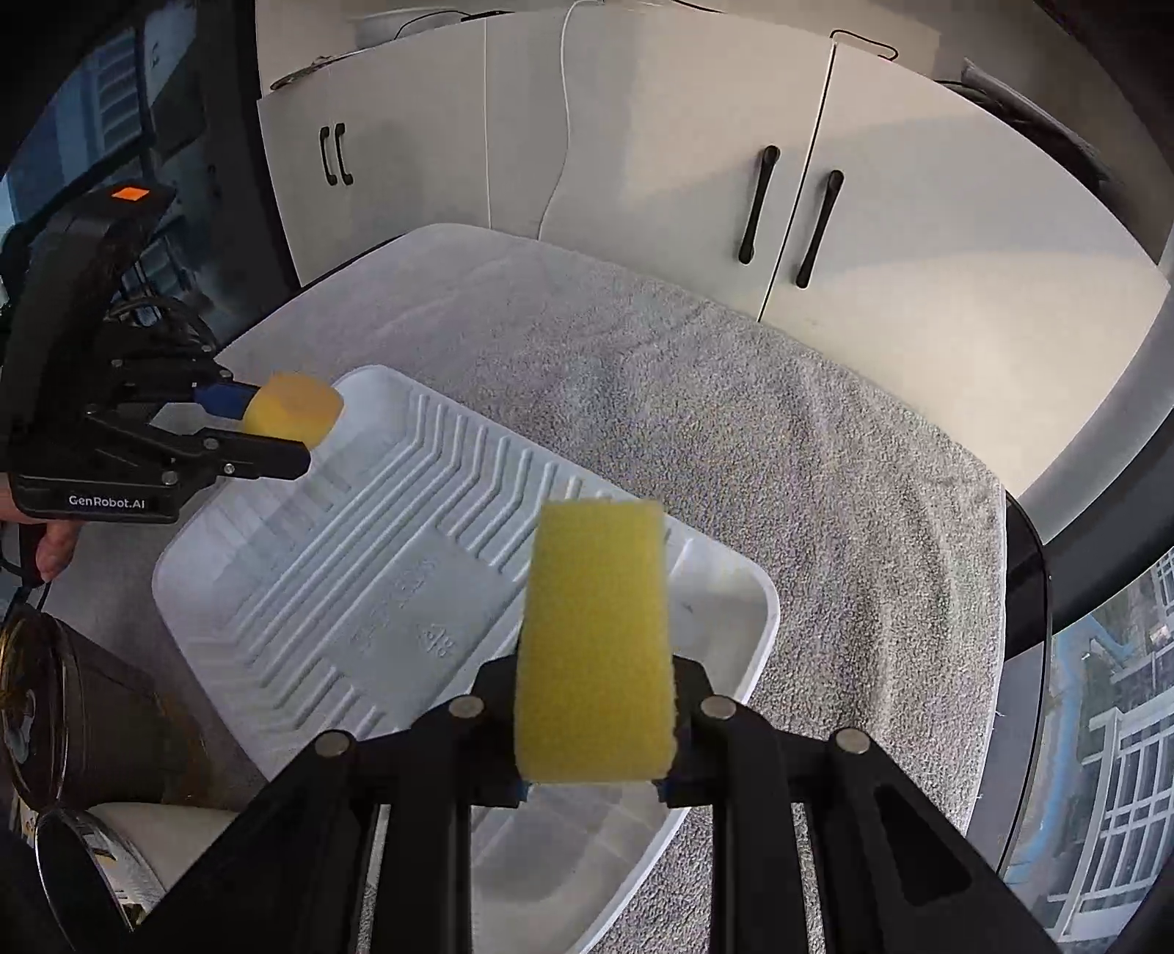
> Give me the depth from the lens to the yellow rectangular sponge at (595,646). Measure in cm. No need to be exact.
7
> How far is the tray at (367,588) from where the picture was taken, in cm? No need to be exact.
20
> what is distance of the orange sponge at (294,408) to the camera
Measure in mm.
156
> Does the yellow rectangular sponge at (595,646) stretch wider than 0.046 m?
Nope.
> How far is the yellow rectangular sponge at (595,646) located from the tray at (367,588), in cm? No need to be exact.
17
